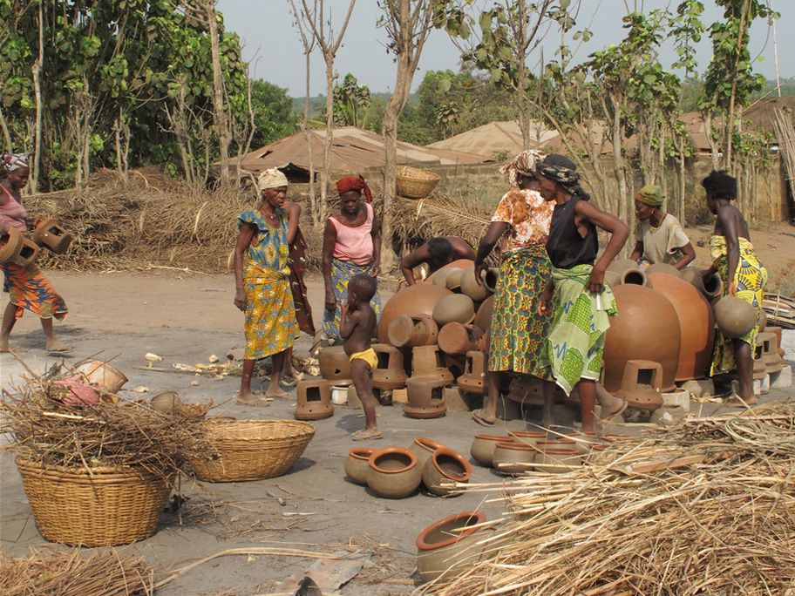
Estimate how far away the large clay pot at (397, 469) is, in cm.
453.1
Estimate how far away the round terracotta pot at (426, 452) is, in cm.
478.5
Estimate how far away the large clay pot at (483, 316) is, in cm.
672.3
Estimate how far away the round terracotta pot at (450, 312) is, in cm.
675.8
